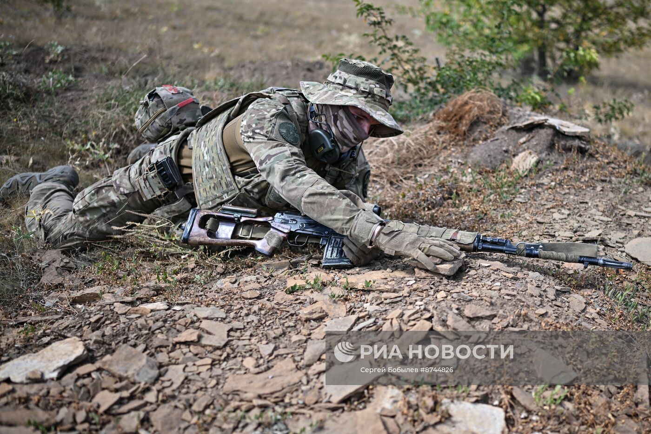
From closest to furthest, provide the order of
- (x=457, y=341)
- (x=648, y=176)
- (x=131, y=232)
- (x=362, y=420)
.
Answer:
(x=362, y=420), (x=457, y=341), (x=131, y=232), (x=648, y=176)

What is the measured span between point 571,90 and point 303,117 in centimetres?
439

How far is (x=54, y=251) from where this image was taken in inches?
169

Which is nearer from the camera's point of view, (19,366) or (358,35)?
(19,366)

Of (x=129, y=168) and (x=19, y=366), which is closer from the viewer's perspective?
(x=19, y=366)

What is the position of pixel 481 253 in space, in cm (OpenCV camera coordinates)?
(122, 29, 399)

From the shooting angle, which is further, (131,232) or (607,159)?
(607,159)

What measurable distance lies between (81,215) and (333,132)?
2309 mm

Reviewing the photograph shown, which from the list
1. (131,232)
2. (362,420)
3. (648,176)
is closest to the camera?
(362,420)

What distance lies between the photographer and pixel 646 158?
615 cm

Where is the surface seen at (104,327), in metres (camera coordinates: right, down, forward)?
(-1.30, 0.65, 3.00)

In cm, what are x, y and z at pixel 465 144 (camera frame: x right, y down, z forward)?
(164, -84, 593)

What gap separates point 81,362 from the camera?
2672 mm

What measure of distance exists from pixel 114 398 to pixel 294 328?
1.04 metres

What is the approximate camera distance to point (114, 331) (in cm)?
296

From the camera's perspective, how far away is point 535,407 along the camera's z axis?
2.51 meters

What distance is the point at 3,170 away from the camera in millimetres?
5238

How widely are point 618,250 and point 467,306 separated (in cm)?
199

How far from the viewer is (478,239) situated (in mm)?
3598

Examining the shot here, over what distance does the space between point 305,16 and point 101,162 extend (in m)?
10.9

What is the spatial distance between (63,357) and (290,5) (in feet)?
54.4

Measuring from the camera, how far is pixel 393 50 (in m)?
6.35

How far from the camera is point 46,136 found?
19.4 feet
